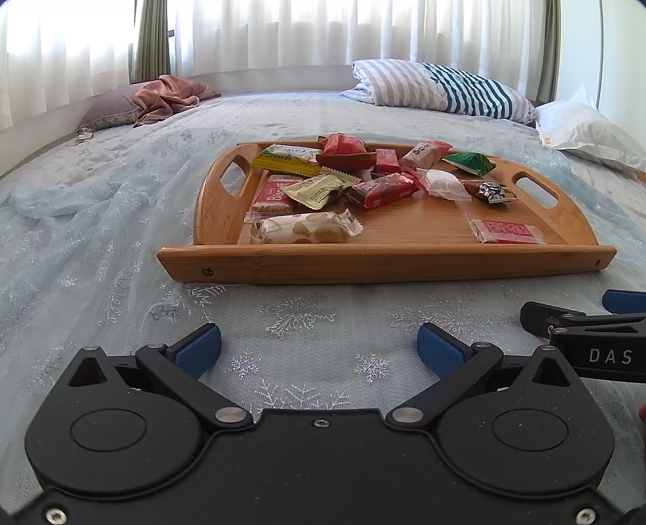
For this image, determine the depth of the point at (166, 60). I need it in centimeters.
118.2 centimeters
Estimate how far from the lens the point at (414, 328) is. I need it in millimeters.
153 millimeters
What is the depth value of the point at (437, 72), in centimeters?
109.9 centimeters
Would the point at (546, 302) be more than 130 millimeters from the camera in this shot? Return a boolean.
true
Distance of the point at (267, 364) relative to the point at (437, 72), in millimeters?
1407 millimeters
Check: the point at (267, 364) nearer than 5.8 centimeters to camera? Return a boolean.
false
